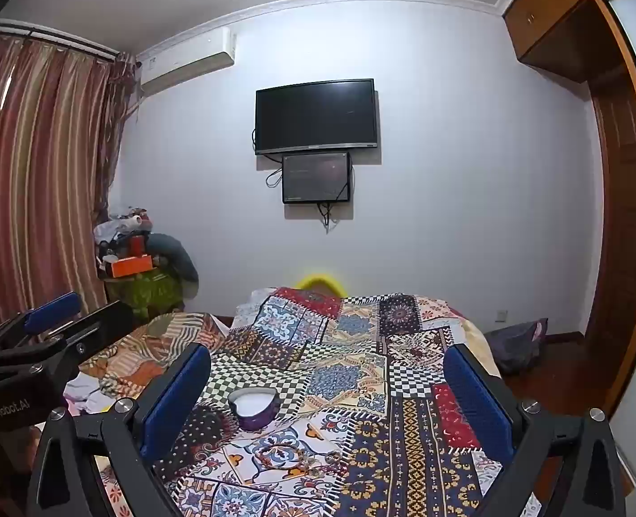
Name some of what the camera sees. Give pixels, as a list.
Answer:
- beaded bracelet (283, 457)

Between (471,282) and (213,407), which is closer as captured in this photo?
(213,407)

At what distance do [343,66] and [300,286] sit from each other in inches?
55.88

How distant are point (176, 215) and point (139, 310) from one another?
0.727 meters

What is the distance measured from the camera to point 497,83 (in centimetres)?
122.7

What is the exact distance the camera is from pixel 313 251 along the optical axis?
65.75 inches

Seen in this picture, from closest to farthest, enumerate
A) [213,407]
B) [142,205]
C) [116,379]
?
[213,407], [116,379], [142,205]

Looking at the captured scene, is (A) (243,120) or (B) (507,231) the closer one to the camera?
(B) (507,231)

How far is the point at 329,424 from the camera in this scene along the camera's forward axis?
378 mm

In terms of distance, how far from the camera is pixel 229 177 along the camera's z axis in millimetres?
1683

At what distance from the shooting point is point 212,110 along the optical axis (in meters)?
1.619

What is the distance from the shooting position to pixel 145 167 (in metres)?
1.793

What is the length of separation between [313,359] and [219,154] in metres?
1.509

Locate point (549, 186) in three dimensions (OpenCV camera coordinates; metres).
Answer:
(1.489, -0.488, 1.279)

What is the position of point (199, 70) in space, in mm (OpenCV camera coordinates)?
(-876, -1388, 1553)

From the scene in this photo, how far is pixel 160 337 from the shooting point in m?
1.077

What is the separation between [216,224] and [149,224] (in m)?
0.488

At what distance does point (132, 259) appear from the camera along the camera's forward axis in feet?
4.606
